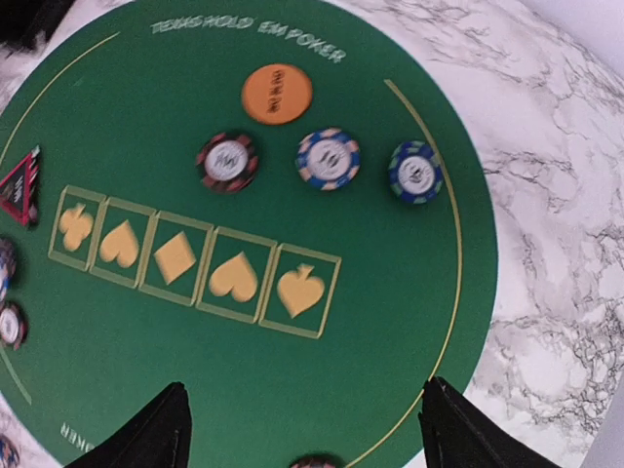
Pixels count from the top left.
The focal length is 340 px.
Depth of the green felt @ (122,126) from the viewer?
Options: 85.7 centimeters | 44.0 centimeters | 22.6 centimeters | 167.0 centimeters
22.6 centimeters
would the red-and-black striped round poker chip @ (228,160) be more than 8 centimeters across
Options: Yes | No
No
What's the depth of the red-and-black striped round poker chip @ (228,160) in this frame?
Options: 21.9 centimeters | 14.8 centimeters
21.9 centimeters
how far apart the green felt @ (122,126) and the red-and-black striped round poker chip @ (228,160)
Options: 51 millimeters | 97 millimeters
97 millimeters
